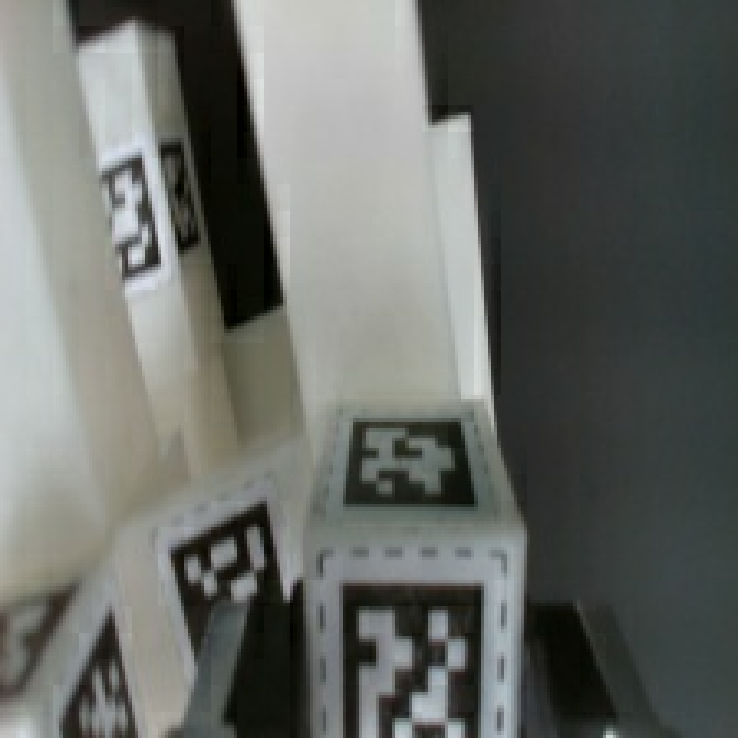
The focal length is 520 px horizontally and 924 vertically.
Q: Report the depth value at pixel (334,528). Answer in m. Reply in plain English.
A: Looking through the camera, pixel (334,528) is about 0.068 m away.
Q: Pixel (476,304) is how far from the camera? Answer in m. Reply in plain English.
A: Pixel (476,304) sits 0.171 m from the camera.
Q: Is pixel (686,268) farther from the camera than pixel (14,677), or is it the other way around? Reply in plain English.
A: In this photo, of pixel (686,268) and pixel (14,677), the more distant one is pixel (686,268).
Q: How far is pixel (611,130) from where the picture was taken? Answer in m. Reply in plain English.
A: Seen from the camera, pixel (611,130) lies at a depth of 0.198 m.
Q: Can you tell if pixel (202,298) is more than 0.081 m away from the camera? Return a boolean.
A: True
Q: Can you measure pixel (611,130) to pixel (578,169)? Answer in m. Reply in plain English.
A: From pixel (611,130) to pixel (578,169) it is 0.015 m.
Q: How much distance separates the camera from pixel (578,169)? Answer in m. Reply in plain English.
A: From the lens, pixel (578,169) is about 0.199 m away.
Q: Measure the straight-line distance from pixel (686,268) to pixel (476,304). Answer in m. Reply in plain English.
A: Going straight from pixel (686,268) to pixel (476,304) covers 0.098 m.
